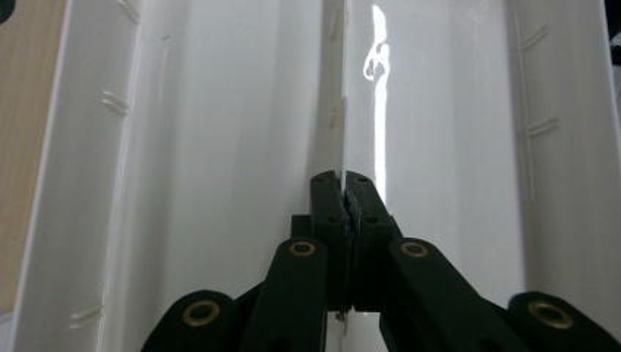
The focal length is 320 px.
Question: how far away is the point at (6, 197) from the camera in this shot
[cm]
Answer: 30.1 cm

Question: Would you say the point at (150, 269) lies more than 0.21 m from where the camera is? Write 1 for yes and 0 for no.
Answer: 0

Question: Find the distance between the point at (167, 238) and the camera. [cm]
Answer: 17.5 cm

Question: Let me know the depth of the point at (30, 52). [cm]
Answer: 32.2 cm

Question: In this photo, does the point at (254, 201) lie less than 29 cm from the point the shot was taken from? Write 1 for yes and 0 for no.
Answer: 1

